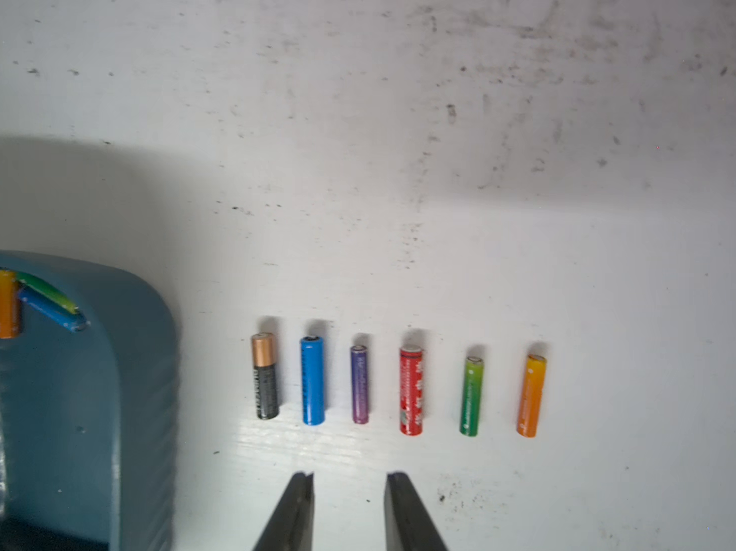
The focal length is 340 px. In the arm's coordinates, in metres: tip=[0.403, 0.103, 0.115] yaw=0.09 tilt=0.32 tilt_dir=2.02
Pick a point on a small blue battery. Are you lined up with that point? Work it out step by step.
Small blue battery: at (311, 343)
Spot straight below the gripper: (362, 363)
Error right in the image ≈ -0.029 m
Error up in the image ≈ 0.011 m
Image right, in the arm's axes = (cos(yaw), sin(yaw)) = (cos(0.09), sin(0.09)) = (0.996, 0.090)
Image up, in the arm's axes = (-sin(yaw), cos(yaw)) = (-0.090, 0.996)
Move = error right · image right + error up · image up = -0.029 · (0.996, 0.090) + 0.011 · (-0.090, 0.996) = (-0.030, 0.008) m
New position = tip + move = (0.403, 0.103) + (-0.030, 0.008) = (0.373, 0.111) m
Length of the move = √((-0.030)² + 0.008²) = 0.031 m
Lined up (within 0.02 m)? 0.031 ≥ 0.02, so no
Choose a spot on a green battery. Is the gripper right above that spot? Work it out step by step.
Green battery: at (476, 365)
Spot straight below the gripper: (362, 363)
Error right in the image ≈ 0.062 m
Error up in the image ≈ 0.002 m
Image right, in the arm's axes = (cos(yaw), sin(yaw)) = (cos(0.09), sin(0.09)) = (0.996, 0.090)
Image up, in the arm's axes = (-sin(yaw), cos(yaw)) = (-0.090, 0.996)
Move = error right · image right + error up · image up = 0.062 · (0.996, 0.090) + 0.002 · (-0.090, 0.996) = (0.062, 0.008) m
New position = tip + move = (0.403, 0.103) + (0.062, 0.008) = (0.465, 0.111) m
Length of the move = √(0.062² + 0.008²) = 0.063 m
Lined up (within 0.02 m)? 0.063 ≥ 0.02, so no
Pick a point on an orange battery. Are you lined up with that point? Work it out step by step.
Orange battery: at (536, 367)
Spot straight below the gripper: (362, 363)
Error right in the image ≈ 0.095 m
Error up in the image ≈ 0.003 m
Image right, in the arm's axes = (cos(yaw), sin(yaw)) = (cos(0.09), sin(0.09)) = (0.996, 0.090)
Image up, in the arm's axes = (-sin(yaw), cos(yaw)) = (-0.090, 0.996)
Move = error right · image right + error up · image up = 0.095 · (0.996, 0.090) + 0.003 · (-0.090, 0.996) = (0.094, 0.012) m
New position = tip + move = (0.403, 0.103) + (0.094, 0.012) = (0.497, 0.115) m
Length of the move = √(0.094² + 0.012²) = 0.095 m
Lined up (within 0.02 m)? 0.095 ≥ 0.02, so no
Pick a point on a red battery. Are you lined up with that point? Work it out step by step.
Red battery: at (412, 354)
Spot straight below the gripper: (362, 363)
Error right in the image ≈ 0.028 m
Error up in the image ≈ 0.008 m
Image right, in the arm's axes = (cos(yaw), sin(yaw)) = (cos(0.09), sin(0.09)) = (0.996, 0.090)
Image up, in the arm's axes = (-sin(yaw), cos(yaw)) = (-0.090, 0.996)
Move = error right · image right + error up · image up = 0.028 · (0.996, 0.090) + 0.008 · (-0.090, 0.996) = (0.027, 0.010) m
New position = tip + move = (0.403, 0.103) + (0.027, 0.010) = (0.430, 0.113) m
Length of the move = √(0.027² + 0.010²) = 0.029 m
Lined up (within 0.02 m)? 0.029 ≥ 0.02, so no
